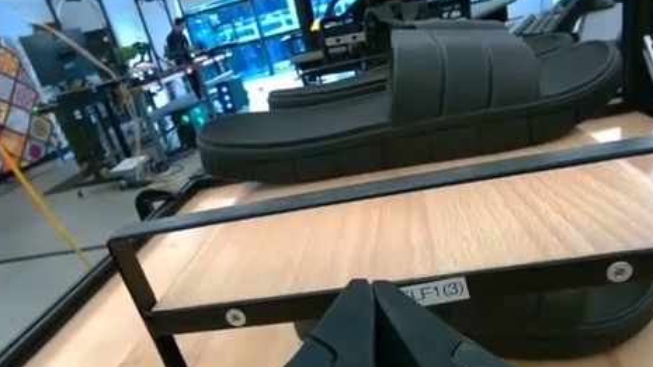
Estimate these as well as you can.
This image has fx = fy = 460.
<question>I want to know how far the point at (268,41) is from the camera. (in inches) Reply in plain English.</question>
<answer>Measured from the camera, the point at (268,41) is 192.2 in away.</answer>
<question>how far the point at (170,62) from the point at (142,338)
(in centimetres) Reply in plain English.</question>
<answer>A straight line from the point at (170,62) to the point at (142,338) would be 489.1 cm long.</answer>
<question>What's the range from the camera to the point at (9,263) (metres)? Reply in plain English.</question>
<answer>In camera coordinates, the point at (9,263) has a depth of 3.305 m.</answer>
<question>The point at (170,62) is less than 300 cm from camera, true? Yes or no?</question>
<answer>no</answer>
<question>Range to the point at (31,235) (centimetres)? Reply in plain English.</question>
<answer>The distance from the camera to the point at (31,235) is 380.6 cm.</answer>
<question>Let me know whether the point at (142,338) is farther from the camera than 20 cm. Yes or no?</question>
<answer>yes</answer>
